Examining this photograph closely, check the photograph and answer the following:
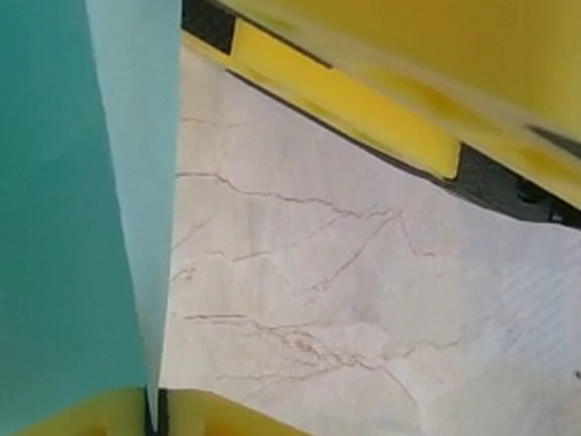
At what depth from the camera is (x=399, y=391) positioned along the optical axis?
218mm

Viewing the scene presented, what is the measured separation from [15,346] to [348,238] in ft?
0.306

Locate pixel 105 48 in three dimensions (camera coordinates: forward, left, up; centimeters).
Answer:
(10.7, 2.5, 2.3)

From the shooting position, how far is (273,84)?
0.112 metres

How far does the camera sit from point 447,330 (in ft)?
0.799

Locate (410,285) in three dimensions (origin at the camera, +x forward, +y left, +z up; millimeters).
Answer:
(216, -30, -17)

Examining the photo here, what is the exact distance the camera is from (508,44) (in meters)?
0.054

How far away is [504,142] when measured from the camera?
0.072m

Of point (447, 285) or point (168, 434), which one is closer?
point (168, 434)

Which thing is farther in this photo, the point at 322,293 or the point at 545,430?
the point at 545,430

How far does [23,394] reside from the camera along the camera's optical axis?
4.25 inches

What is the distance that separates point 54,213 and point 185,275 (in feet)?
0.107

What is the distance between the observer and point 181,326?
13.6 centimetres

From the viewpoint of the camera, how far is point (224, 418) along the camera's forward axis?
84 millimetres

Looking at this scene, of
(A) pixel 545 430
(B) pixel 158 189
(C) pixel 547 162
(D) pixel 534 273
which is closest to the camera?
(C) pixel 547 162

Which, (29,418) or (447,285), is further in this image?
(447,285)

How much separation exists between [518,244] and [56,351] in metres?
0.213

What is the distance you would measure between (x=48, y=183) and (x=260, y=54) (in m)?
0.034

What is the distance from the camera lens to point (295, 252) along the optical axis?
165mm

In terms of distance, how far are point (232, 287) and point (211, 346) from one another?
0.011 metres

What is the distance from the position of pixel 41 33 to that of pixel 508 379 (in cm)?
24.0

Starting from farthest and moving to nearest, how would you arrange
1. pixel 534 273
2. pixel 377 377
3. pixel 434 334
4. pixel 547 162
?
1. pixel 534 273
2. pixel 434 334
3. pixel 377 377
4. pixel 547 162

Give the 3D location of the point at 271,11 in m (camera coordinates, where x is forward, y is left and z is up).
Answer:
(0.062, 0.001, 0.016)
